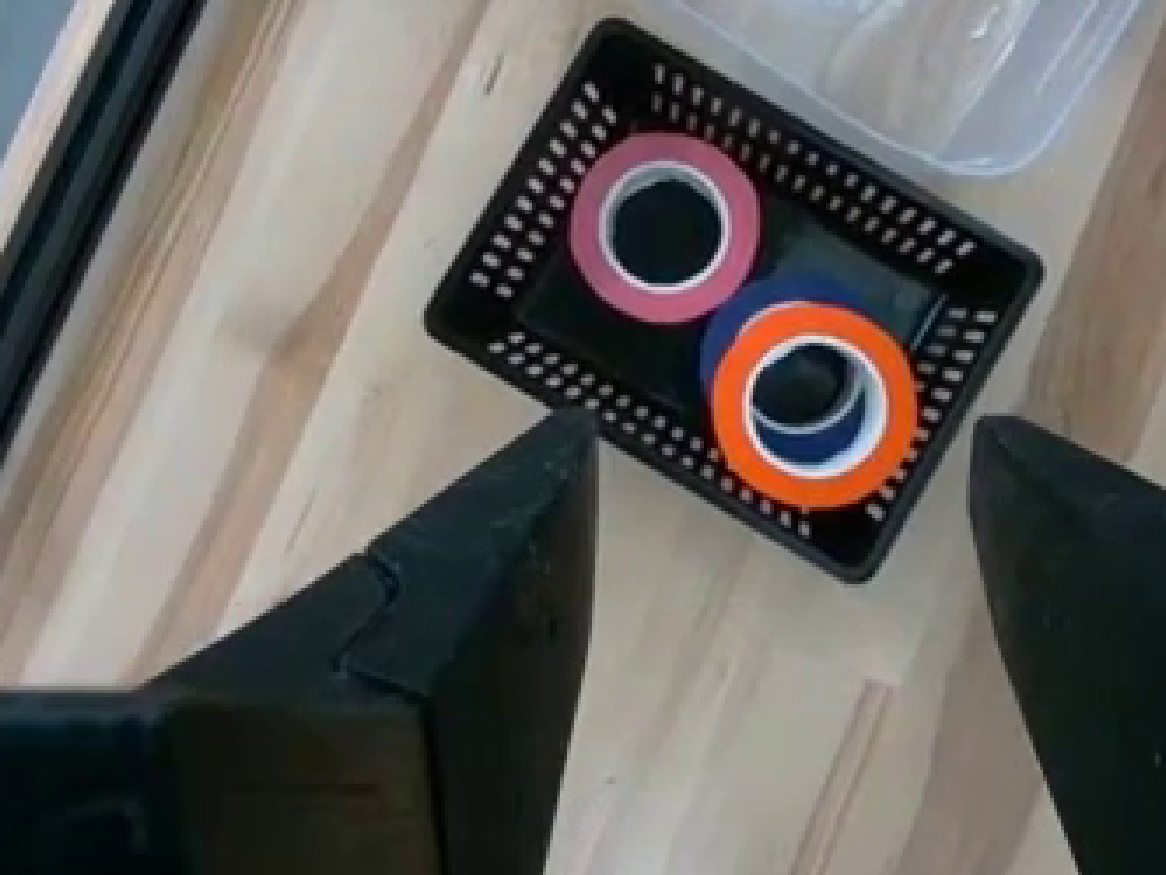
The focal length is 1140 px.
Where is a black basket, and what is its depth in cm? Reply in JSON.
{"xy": [523, 246], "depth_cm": 36.5}
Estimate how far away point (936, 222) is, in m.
0.345
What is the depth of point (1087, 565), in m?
0.082
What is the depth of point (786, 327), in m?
0.341
